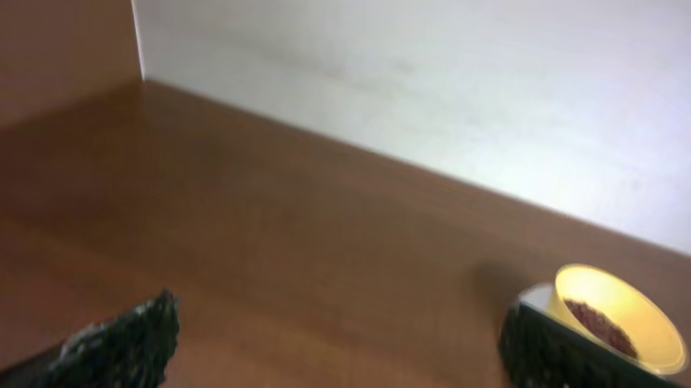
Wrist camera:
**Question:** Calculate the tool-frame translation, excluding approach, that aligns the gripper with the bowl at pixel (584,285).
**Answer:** 28 cm to the right and 20 cm down

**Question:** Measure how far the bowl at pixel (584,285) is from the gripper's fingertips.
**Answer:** about 43 cm

